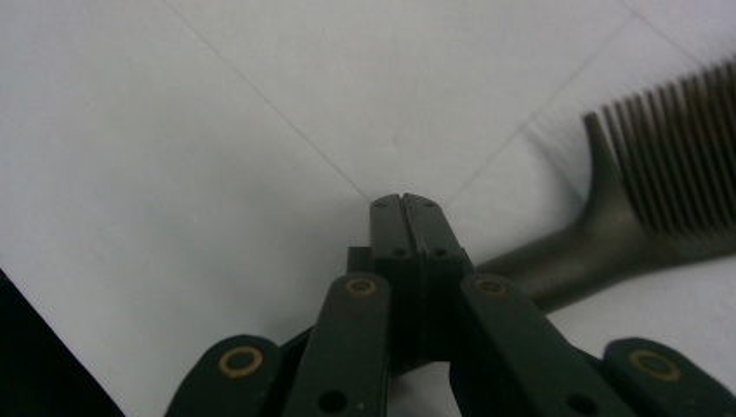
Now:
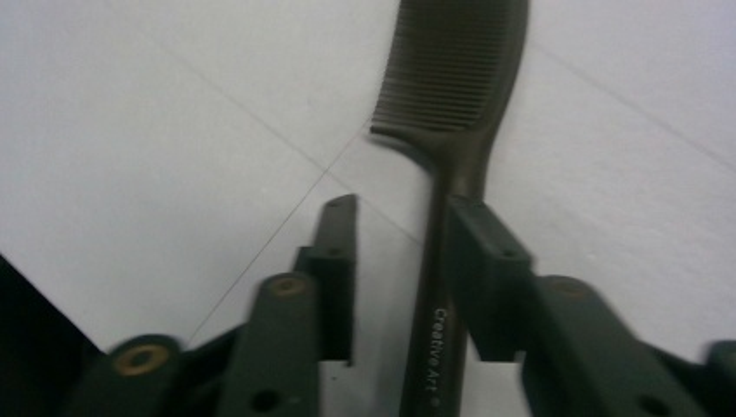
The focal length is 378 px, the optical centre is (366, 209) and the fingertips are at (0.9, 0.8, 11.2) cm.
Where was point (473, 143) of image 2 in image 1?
[622, 239]
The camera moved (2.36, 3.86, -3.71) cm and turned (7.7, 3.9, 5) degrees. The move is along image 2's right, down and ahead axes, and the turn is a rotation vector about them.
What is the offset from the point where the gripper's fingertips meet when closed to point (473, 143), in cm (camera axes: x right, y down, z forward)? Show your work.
In image 1: (622, 239)
Lens distortion: small
Corrected for the turn = (622, 239) rotated by (-7.7, -3.9, -5) degrees = (593, 268)
Disparity in y = 268 - 143 = 125 px
Pixels from centre = 268 - 209 = 59 px
Depth = (focal length * move down - pixels from centre * move ahead) / disparity = (378 * 3.86 - 59 * (-3.71)) / 125 = (1459.08 - (-218.89)) / 125 = 1677.97 / 125 = 13.4 cm
Right of the camera = (x - centre x) * depth / focal length = (473 - 366) * 13.4 / 378 = 3.8 cm
Down from the camera = (y - centre y) * depth / focal length = (143 - 209) * 13.4 / 378 = -2.3 cm
From the fingertips = (right, down, depth) - fingertips = (3.8, -2.3, 13.4) - (0.9, 0.8, 11.2) = (2.9, -3.1, 2.2) cm
Would closing now pinch that exact spot? no
